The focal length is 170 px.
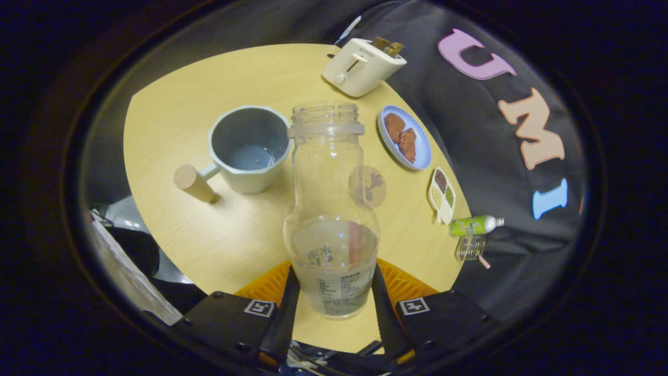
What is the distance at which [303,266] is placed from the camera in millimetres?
95

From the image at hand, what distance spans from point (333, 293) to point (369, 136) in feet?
1.133

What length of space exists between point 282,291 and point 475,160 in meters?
0.833

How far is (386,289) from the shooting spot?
3.61 inches

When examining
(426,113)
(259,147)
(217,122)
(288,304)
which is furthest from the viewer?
(426,113)

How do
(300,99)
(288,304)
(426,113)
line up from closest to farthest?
1. (288,304)
2. (300,99)
3. (426,113)

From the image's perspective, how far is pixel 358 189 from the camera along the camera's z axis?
9.6cm

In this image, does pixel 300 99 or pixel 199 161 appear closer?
pixel 199 161

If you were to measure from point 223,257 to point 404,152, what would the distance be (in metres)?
0.420

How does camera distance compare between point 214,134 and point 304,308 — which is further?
point 304,308

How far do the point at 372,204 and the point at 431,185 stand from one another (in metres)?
0.206

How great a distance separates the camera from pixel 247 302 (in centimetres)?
6.4

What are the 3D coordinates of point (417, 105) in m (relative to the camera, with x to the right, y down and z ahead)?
(0.367, -0.465, 0.615)

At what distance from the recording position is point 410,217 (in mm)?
362

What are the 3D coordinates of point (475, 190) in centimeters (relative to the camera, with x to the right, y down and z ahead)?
(66.5, -2.0, 62.5)

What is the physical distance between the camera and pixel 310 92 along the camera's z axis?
0.310m

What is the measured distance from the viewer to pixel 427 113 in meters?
0.609

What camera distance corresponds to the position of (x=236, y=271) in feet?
0.595

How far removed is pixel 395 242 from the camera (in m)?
0.331

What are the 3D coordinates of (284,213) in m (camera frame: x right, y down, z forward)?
(-0.076, 0.032, 0.235)

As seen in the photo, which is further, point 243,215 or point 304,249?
point 243,215

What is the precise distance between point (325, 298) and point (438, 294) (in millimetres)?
76

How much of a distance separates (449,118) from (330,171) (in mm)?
753
